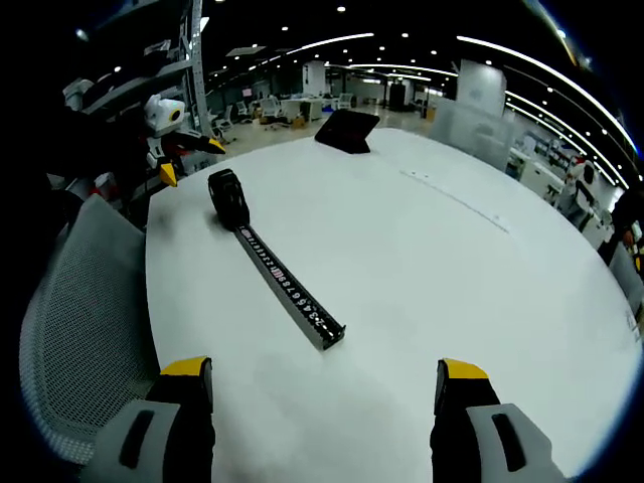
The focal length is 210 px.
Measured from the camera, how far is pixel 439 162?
0.58 m

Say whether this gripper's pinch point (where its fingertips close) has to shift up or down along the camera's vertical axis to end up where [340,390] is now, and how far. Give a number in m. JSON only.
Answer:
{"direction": "down", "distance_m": 0.053}

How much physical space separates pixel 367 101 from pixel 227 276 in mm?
6394

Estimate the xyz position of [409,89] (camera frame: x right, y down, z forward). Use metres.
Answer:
(2.407, -4.727, 4.281)

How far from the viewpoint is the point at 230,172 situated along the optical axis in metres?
0.29

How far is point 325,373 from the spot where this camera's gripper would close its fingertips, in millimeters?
58

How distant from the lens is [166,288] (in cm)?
23.0

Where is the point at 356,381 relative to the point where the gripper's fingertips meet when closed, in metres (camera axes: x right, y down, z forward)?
(0.024, 0.047, 0.035)

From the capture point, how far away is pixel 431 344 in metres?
0.18

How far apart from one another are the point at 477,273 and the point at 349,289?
191mm

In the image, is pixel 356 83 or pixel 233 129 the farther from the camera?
pixel 356 83

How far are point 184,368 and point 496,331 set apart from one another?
29.7 cm

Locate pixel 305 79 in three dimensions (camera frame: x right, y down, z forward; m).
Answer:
(-0.482, -4.613, 4.151)

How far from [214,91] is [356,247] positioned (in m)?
6.00

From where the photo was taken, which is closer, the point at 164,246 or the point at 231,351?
the point at 231,351

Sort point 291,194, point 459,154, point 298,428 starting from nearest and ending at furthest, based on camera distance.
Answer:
point 298,428 < point 291,194 < point 459,154

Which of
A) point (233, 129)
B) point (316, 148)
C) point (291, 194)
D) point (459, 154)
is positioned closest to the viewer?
point (291, 194)

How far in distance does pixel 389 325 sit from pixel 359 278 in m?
0.07

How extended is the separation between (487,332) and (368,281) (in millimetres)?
162

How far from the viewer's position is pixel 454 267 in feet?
0.84

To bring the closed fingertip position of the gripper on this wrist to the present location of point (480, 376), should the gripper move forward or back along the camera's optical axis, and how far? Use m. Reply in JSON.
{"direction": "back", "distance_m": 0.055}

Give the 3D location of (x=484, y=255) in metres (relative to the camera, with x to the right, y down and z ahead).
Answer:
(0.258, -0.002, 0.272)

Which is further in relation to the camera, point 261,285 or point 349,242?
point 349,242

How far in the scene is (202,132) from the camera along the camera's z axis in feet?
2.53

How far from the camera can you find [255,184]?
42.4 centimetres

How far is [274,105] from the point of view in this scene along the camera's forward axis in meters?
3.51

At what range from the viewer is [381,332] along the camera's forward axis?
19.4cm
